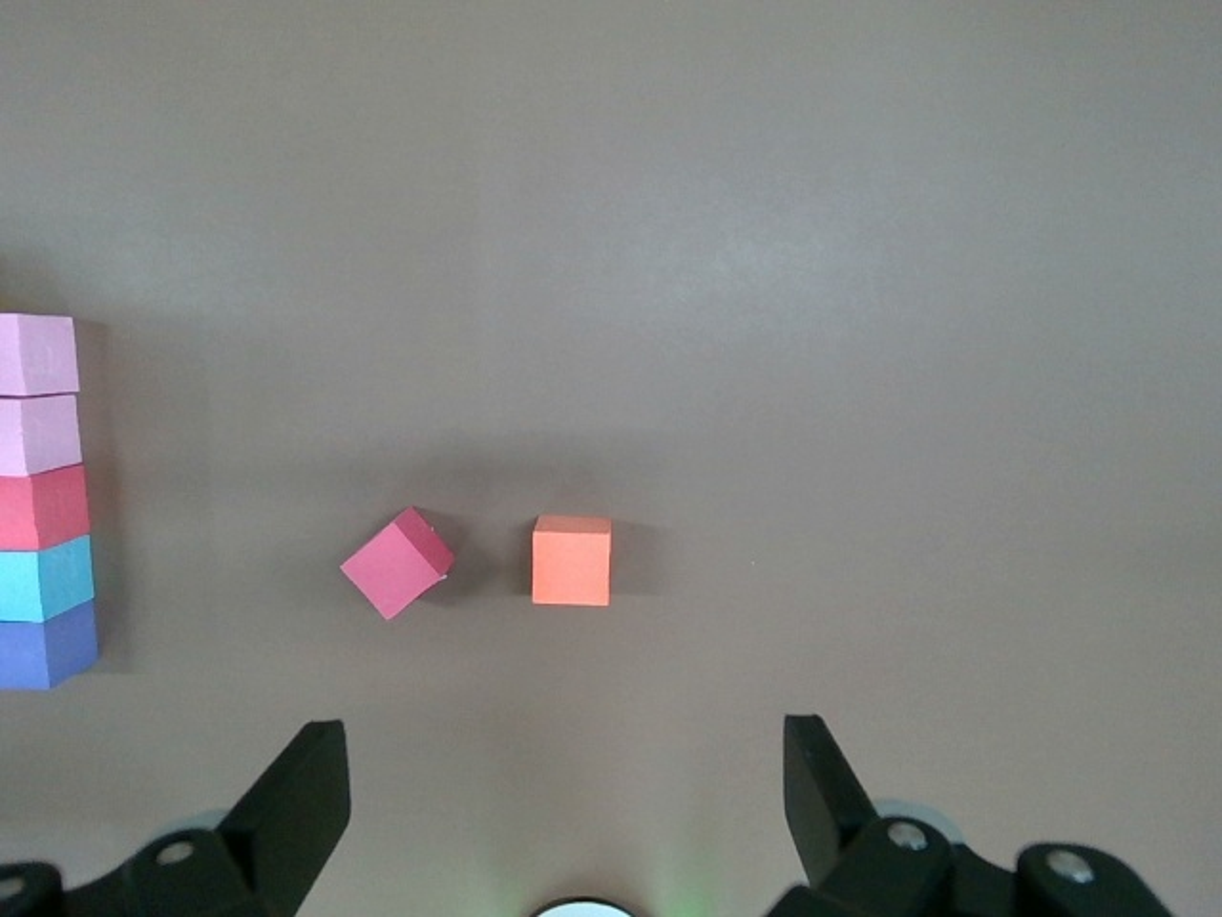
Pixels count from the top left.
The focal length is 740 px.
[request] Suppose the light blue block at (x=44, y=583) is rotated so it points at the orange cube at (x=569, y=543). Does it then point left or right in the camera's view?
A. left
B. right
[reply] B
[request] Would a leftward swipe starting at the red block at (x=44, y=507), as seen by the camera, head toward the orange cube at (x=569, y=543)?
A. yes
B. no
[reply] B
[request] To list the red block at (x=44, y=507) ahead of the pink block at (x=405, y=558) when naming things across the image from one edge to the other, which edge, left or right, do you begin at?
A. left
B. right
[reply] A
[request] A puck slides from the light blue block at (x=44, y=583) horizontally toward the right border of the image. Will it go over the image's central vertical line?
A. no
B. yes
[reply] B
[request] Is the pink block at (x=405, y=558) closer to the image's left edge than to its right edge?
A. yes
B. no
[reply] A
